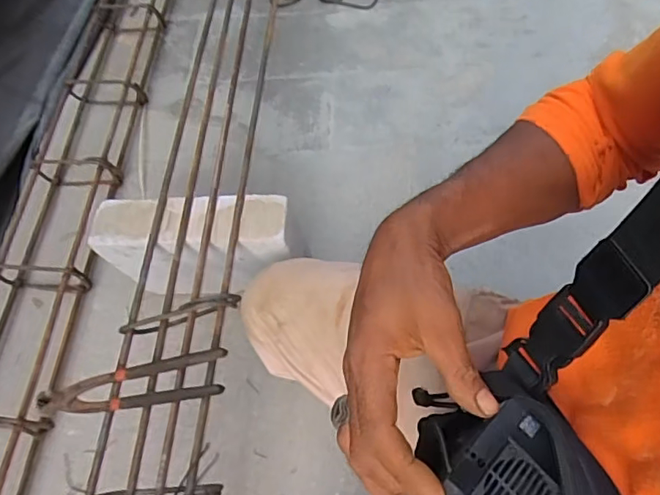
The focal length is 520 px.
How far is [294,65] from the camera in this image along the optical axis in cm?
111.8

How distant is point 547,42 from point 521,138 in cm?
79.9

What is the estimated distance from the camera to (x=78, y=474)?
841mm

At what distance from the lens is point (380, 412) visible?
0.287 meters

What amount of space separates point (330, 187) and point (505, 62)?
0.466 metres

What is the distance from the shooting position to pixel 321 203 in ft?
3.169

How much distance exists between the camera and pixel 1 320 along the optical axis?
0.951 meters

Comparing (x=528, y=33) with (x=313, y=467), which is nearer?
(x=313, y=467)

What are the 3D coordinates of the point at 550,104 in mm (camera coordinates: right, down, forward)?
(184, -119, 404)

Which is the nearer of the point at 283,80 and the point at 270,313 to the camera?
the point at 270,313

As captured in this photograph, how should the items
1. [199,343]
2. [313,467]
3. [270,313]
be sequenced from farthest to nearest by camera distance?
[199,343], [313,467], [270,313]

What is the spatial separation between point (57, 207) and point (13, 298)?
0.180m

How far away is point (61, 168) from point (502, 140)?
2.990 ft

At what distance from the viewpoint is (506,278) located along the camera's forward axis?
84.6 centimetres

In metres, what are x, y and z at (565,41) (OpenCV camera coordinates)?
(0.505, -0.440, 1.026)

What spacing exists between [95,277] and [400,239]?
2.543ft

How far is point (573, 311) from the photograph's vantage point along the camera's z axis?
11.16 inches

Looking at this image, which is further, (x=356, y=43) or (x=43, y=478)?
(x=356, y=43)

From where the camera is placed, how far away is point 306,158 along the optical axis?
3.340 feet

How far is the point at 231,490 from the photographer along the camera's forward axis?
79.2 centimetres

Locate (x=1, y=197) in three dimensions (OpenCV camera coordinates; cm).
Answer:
(-65.4, -10.8, 115.7)

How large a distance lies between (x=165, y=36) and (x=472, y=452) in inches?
45.42

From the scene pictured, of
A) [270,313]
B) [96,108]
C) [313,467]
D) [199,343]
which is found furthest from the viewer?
[96,108]
